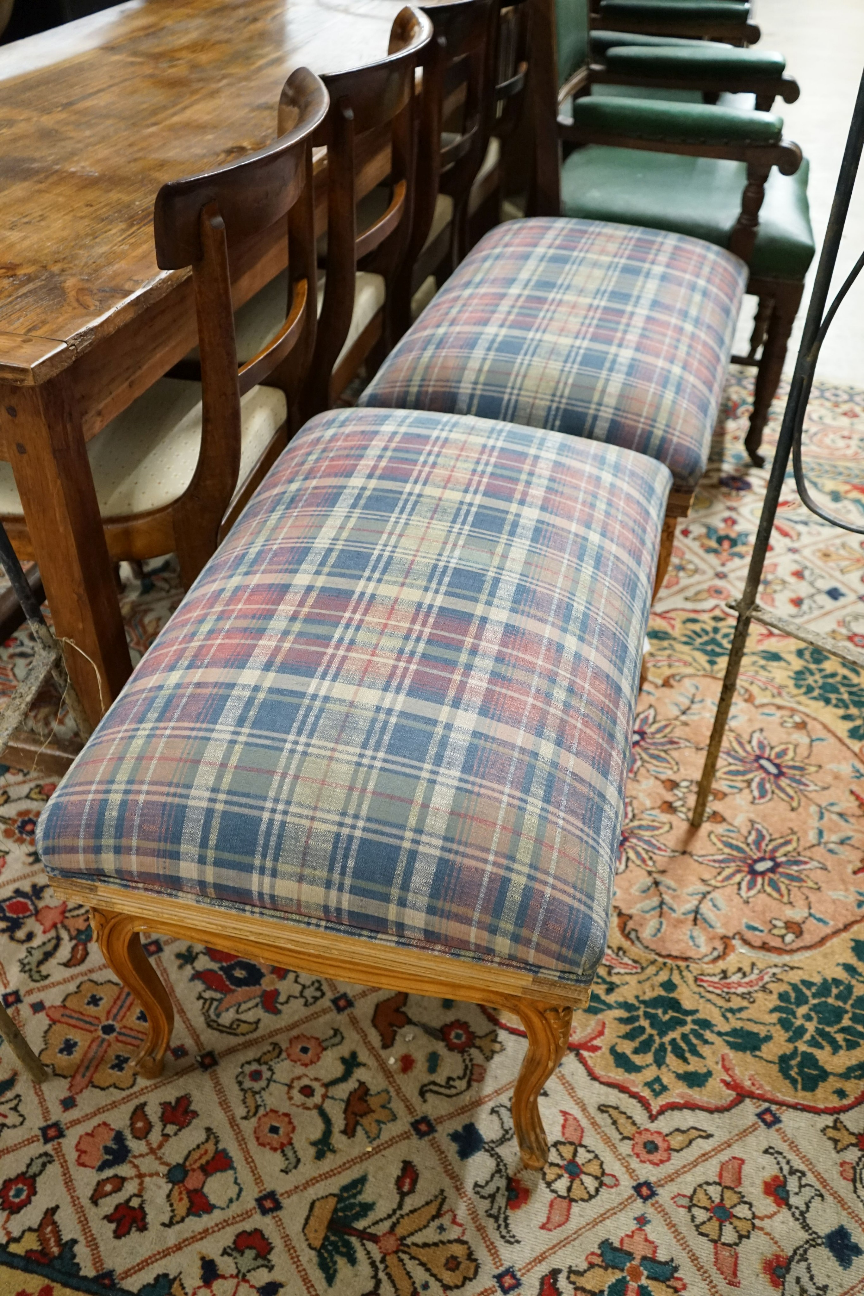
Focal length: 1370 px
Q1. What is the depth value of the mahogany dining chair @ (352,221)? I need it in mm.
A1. 1615 mm

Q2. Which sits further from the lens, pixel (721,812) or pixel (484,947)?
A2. pixel (721,812)

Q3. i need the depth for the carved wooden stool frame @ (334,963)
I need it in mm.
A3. 1176 mm

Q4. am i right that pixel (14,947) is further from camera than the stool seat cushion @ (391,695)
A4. yes

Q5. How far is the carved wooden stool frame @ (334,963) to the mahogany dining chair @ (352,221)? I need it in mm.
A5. 888 mm

